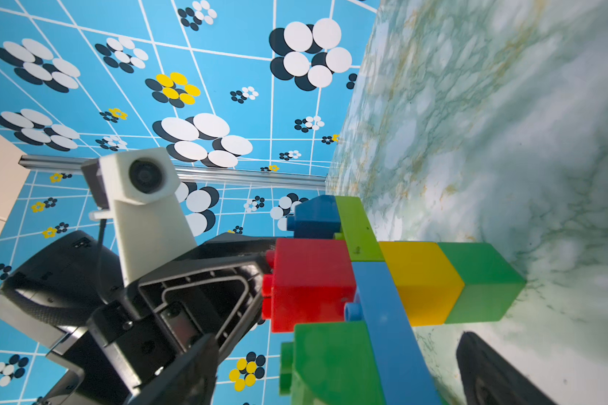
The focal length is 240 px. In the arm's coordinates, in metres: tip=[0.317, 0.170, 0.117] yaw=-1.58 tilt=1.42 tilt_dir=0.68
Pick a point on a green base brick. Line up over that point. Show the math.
Green base brick: pixel (482, 281)
Going straight down, the gripper lands at: (332, 347)
Offset right in the picture ≈ -0.002 m
Offset up in the picture ≈ 0.026 m
Picture right, in the arm's axes = (cos(yaw), sin(yaw)) = (cos(-1.58), sin(-1.58)) = (-0.009, -1.000)
Picture up, in the arm's axes = (-sin(yaw), cos(yaw)) = (1.000, -0.009)
Move = offset right * picture right + offset up * picture up = -0.002 * (-0.009, -1.000) + 0.026 * (1.000, -0.009) = (0.026, 0.002) m
Goal = tip + move = (0.317, 0.170) + (0.026, 0.002) = (0.343, 0.172) m
Length of the move = sqrt(0.026^2 + 0.002^2) = 0.026 m
Lined up before the move (within 0.02 m)? 0.026 >= 0.02, so no
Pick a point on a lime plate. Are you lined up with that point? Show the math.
Lime plate: pixel (353, 225)
Going straight down, the gripper lands at: (332, 347)
Offset right in the picture ≈ -0.029 m, ignoring height (the point only appears right of the landing spot because of the viewpoint)
Offset up in the picture ≈ 0.059 m
Picture right, in the arm's axes = (cos(yaw), sin(yaw)) = (cos(-1.58), sin(-1.58)) = (-0.009, -1.000)
Picture up, in the arm's axes = (-sin(yaw), cos(yaw)) = (1.000, -0.009)
Move = offset right * picture right + offset up * picture up = -0.029 * (-0.009, -1.000) + 0.059 * (1.000, -0.009) = (0.059, 0.028) m
Goal = tip + move = (0.317, 0.170) + (0.059, 0.028) = (0.376, 0.198) m
Length of the move = sqrt(0.059^2 + 0.028^2) = 0.065 m
Lined up (within 0.02 m)? 0.065 >= 0.02, so no
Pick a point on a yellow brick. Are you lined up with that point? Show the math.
Yellow brick: pixel (418, 281)
Going straight down, the gripper lands at: (332, 347)
Offset right in the picture ≈ -0.006 m, ignoring height (the point only appears right of the landing spot because of the viewpoint)
Offset up in the picture ≈ 0.026 m
Picture right, in the arm's axes = (cos(yaw), sin(yaw)) = (cos(-1.58), sin(-1.58)) = (-0.009, -1.000)
Picture up, in the arm's axes = (-sin(yaw), cos(yaw)) = (1.000, -0.009)
Move = offset right * picture right + offset up * picture up = -0.006 * (-0.009, -1.000) + 0.026 * (1.000, -0.009) = (0.026, 0.006) m
Goal = tip + move = (0.317, 0.170) + (0.026, 0.006) = (0.343, 0.176) m
Length of the move = sqrt(0.026^2 + 0.006^2) = 0.027 m
Lined up (within 0.02 m)? 0.027 >= 0.02, so no
